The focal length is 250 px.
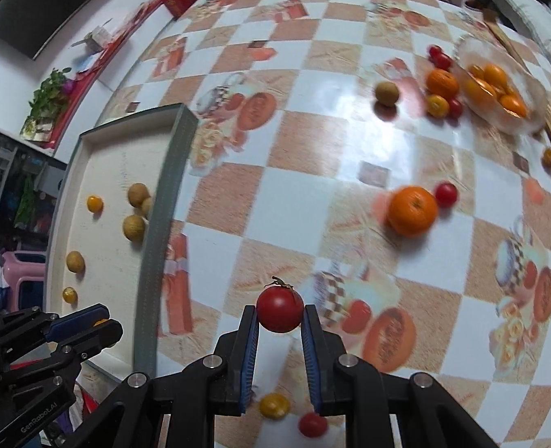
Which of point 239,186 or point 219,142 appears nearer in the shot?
point 239,186

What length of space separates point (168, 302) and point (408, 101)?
12.18 inches

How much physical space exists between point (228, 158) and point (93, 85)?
1592 mm

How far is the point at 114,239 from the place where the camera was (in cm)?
24.7

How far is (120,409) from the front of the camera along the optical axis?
4.3 cm

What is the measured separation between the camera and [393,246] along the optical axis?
0.179 metres

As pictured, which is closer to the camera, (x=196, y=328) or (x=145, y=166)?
(x=196, y=328)

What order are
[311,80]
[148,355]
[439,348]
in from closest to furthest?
1. [439,348]
2. [148,355]
3. [311,80]

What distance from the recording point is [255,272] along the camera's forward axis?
20.1cm

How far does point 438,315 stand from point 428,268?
38 millimetres

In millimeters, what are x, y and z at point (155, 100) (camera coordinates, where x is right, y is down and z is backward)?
(-172, -183, -302)

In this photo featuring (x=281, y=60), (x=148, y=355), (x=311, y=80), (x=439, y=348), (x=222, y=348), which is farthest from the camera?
(x=281, y=60)

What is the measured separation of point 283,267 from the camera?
0.197m

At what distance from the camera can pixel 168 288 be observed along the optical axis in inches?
8.66

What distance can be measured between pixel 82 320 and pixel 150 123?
23.4cm

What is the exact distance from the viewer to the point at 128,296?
226 millimetres

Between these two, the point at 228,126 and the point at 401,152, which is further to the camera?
the point at 228,126

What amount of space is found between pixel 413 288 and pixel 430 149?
0.409 feet

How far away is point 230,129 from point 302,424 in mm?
280

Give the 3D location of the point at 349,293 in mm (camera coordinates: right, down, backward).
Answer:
(56, 52, -178)

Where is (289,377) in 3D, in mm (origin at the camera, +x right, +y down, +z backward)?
(11, 121, -172)

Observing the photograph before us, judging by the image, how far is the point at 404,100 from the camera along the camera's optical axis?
0.207 metres

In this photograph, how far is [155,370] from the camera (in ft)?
0.658
